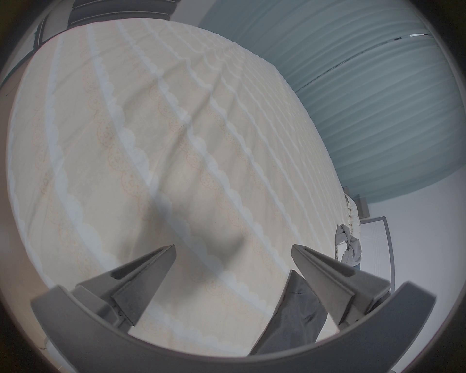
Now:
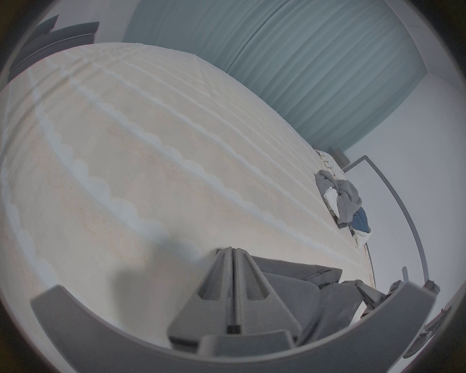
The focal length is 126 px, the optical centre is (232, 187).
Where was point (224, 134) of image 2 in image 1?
[304, 199]
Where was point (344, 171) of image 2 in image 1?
[361, 223]
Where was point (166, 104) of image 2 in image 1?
[284, 168]
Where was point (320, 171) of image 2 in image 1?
[342, 225]
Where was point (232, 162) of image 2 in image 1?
[305, 222]
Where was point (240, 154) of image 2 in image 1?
[308, 215]
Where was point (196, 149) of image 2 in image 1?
[296, 215]
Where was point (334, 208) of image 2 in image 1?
[339, 257]
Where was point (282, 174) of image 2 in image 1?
[320, 229]
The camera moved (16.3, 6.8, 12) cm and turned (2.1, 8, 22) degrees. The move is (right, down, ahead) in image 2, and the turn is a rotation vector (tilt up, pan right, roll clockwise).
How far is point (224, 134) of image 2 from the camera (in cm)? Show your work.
Match in image 1: (304, 199)
Lens distortion: too large to triangulate
Estimated depth ≈ 20.8 cm
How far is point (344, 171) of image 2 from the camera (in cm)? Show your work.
Match in image 1: (361, 223)
Lens distortion: too large to triangulate
Estimated depth ≈ 114.6 cm
